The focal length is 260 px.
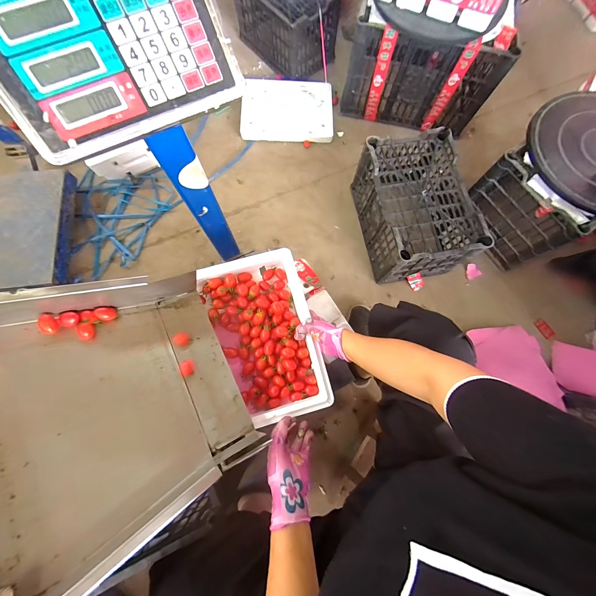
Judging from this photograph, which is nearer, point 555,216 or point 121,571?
point 121,571

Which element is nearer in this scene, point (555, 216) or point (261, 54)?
point (555, 216)

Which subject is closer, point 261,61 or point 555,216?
point 555,216

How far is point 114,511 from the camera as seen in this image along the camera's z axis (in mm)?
379

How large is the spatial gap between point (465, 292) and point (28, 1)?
1.106m

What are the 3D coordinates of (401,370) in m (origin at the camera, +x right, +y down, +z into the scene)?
(0.149, 0.104, 0.380)

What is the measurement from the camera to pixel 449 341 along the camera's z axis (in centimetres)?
41.2

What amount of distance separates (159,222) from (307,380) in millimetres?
757

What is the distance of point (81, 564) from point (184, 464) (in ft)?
0.497

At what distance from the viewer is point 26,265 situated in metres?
0.792

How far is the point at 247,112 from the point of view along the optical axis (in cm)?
99.7

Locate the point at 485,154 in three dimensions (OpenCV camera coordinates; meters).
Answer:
(0.694, -0.531, 0.978)

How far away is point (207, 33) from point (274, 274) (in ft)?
1.320

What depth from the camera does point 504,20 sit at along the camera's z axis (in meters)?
0.757

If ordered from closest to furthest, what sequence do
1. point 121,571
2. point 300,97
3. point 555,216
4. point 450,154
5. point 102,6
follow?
point 102,6
point 121,571
point 555,216
point 450,154
point 300,97

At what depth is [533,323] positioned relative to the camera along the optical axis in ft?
2.825

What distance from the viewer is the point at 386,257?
2.636 ft

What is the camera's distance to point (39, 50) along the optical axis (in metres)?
0.256

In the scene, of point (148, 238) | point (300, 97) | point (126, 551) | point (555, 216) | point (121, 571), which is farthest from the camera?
point (300, 97)

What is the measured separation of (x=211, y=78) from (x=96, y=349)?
44.6cm

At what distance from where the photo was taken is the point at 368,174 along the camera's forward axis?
2.680ft

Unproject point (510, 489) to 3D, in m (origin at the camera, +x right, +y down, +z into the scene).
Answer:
(0.164, 0.148, 0.204)

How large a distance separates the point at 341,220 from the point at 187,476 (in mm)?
829
